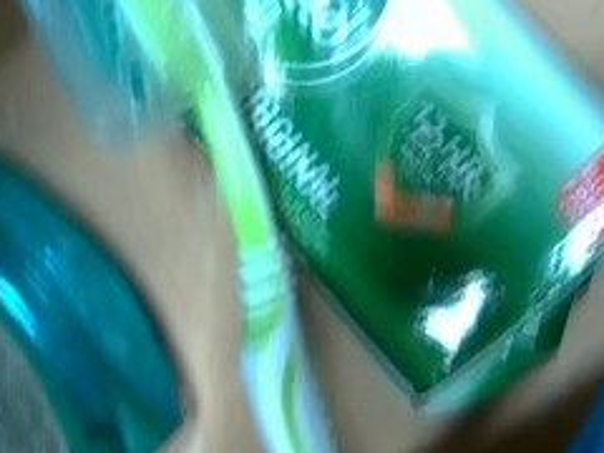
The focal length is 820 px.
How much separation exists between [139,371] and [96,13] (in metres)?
0.07

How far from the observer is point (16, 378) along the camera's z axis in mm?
127

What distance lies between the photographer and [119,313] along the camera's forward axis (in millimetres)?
157

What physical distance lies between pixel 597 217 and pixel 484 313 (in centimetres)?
2.3

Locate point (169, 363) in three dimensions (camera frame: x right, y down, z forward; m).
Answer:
(-0.025, 0.027, 0.165)

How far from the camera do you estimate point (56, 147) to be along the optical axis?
0.17 meters

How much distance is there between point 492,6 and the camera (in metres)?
0.12

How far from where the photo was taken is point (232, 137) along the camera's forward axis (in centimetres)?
11.9

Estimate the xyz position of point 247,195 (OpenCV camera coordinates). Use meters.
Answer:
(-0.007, -0.004, 0.120)

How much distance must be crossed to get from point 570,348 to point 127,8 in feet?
0.32

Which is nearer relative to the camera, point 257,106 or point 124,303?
point 257,106

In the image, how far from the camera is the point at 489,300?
0.413ft

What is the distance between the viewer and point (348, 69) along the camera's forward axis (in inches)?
4.86

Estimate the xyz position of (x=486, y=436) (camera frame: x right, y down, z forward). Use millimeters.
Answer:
(36, 41, 156)

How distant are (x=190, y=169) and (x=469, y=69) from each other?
6.3cm

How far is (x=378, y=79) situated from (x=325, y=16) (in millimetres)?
12

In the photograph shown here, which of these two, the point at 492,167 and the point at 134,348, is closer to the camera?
the point at 492,167

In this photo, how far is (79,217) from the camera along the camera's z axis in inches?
6.66

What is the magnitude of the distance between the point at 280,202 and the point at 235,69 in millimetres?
22

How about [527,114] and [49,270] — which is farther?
[49,270]

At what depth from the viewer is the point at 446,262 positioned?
0.13 meters
